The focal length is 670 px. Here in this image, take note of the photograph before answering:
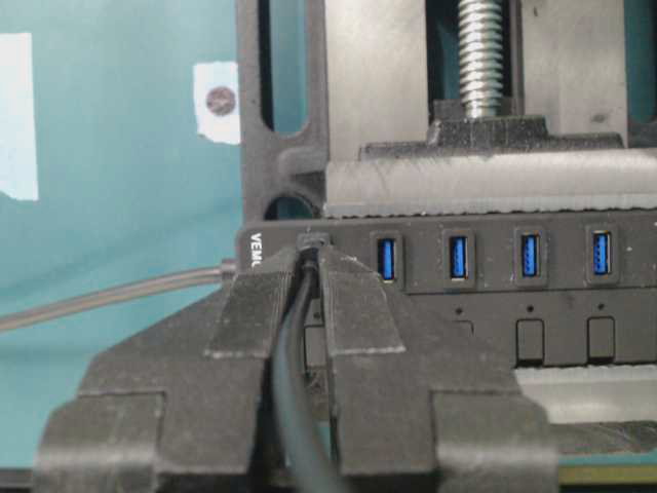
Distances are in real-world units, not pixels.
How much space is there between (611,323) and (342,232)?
8.3cm

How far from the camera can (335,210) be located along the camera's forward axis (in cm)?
19.6

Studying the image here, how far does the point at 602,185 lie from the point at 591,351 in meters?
0.049

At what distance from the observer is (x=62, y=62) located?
249mm

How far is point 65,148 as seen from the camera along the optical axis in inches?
9.87

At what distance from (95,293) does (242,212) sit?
5.9 cm

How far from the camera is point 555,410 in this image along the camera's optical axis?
0.196m

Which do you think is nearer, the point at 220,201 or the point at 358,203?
the point at 358,203

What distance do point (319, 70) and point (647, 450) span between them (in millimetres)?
164

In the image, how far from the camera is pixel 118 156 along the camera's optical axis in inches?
9.87

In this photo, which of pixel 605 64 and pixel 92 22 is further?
pixel 92 22

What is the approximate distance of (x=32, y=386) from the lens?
0.255 meters

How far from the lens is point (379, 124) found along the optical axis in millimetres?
220

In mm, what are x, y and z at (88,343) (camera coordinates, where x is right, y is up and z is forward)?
(-90, -34, 254)

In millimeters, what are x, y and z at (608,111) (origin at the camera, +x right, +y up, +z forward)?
(93, 47, 218)

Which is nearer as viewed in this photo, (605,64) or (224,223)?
(605,64)

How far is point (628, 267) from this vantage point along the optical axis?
19.4 centimetres
